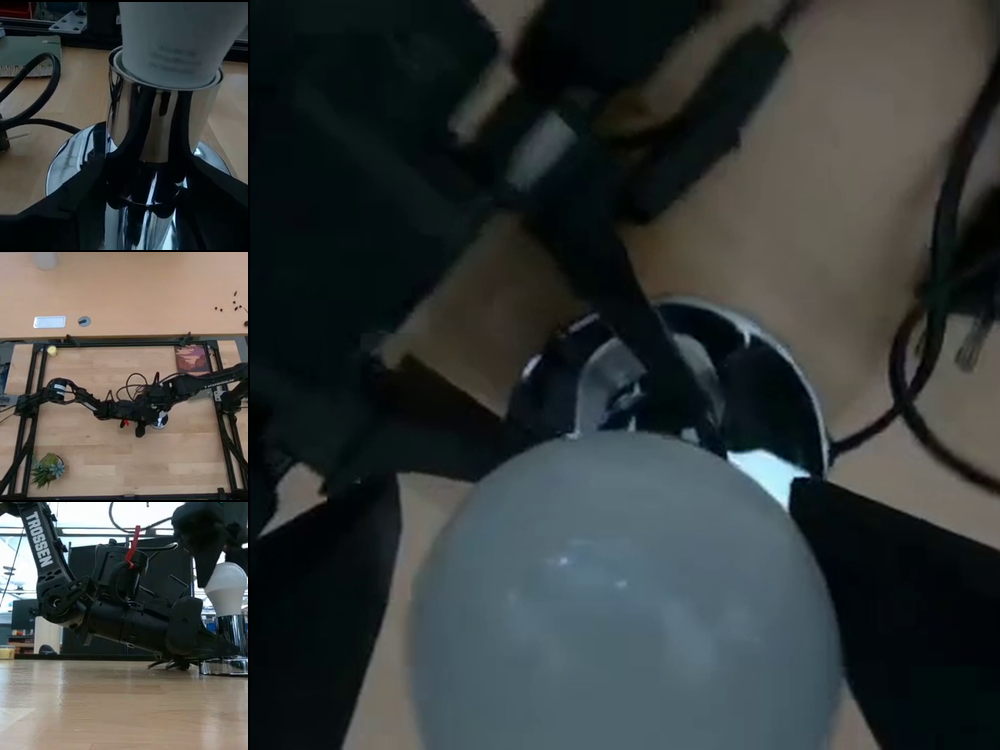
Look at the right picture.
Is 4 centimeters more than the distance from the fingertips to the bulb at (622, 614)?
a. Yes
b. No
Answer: a
